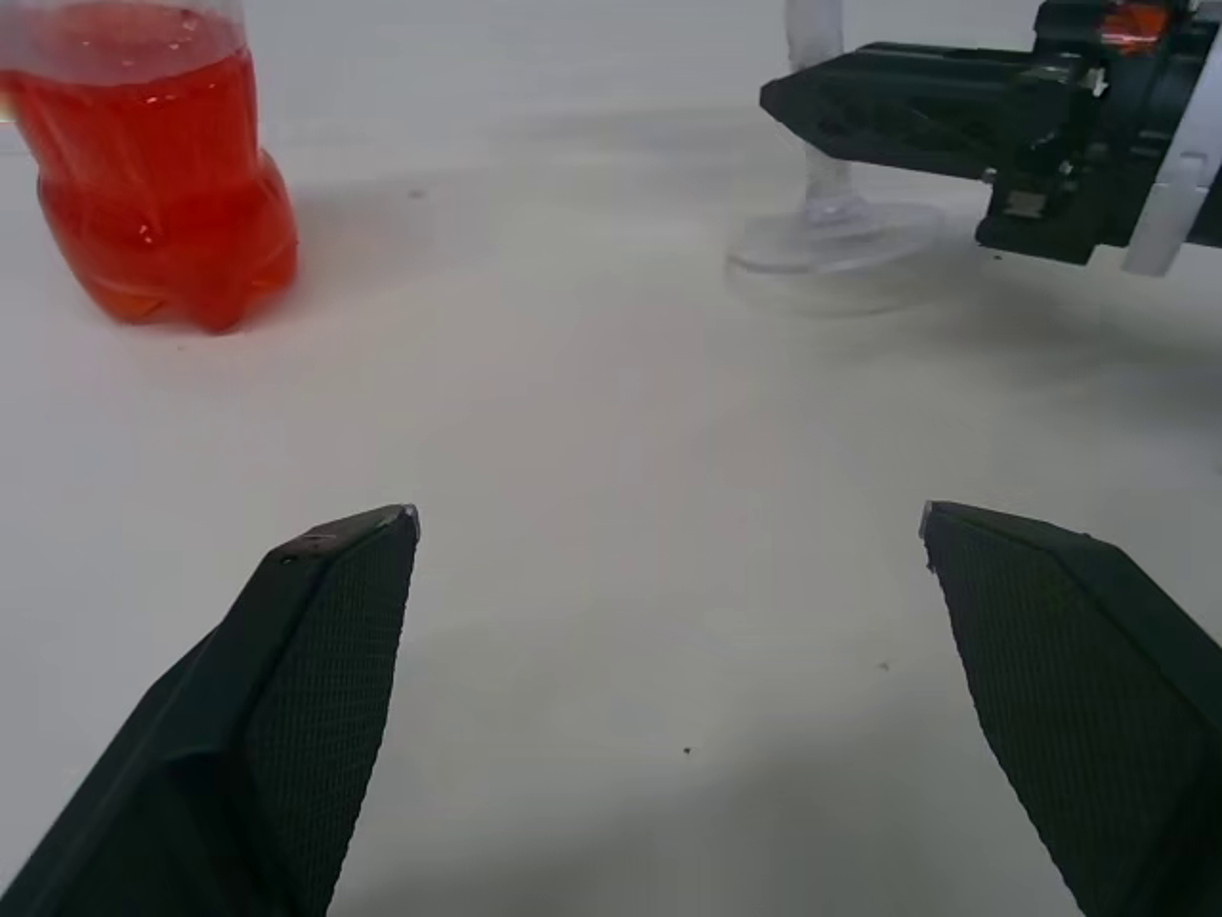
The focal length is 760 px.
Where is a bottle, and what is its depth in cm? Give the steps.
Pixel: (163, 199)
Opposite edges: (39, 184), (257, 128)
Apparent size = sqrt((257 - 39)^2 + (184 - 128)^2) = 225 px
Actual size ≈ 5.3 cm
Depth = focal length * actual size / apparent size = 760 * 5.3 / 225 = 17.9 cm
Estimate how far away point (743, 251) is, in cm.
26.8
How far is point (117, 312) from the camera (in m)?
0.205
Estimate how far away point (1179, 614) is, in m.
0.067
